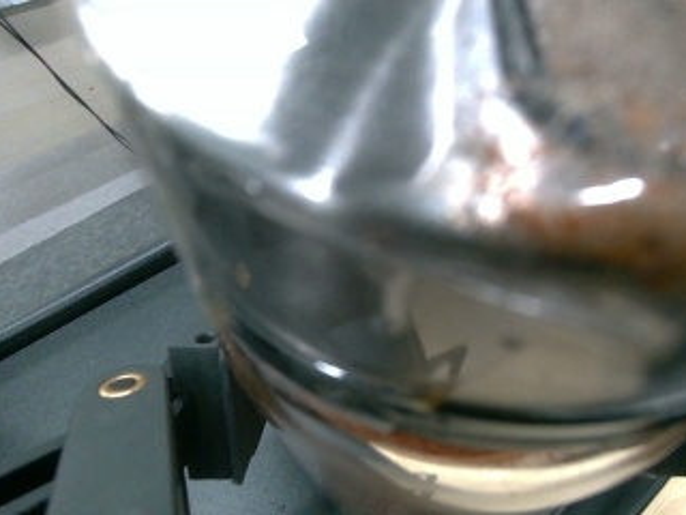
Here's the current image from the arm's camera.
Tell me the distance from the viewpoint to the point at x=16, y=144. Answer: Approx. 167 centimetres
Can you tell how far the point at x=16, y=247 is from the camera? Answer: Approx. 143 centimetres
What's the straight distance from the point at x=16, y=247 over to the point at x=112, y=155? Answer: Approx. 42 centimetres
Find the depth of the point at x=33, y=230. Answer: Approx. 146 centimetres
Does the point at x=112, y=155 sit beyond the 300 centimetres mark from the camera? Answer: No
